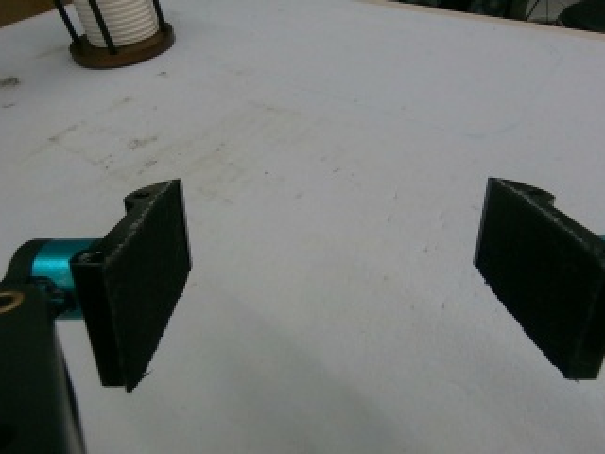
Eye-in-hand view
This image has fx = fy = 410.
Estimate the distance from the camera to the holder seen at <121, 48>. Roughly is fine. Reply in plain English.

The distance from the camera to the holder seen at <121, 48> is 0.40 metres.

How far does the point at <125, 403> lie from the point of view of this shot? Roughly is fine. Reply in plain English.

The point at <125, 403> sits 0.16 metres from the camera.

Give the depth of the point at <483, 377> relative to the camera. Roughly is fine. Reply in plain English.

The distance between the lens and the point at <483, 377> is 0.16 metres.

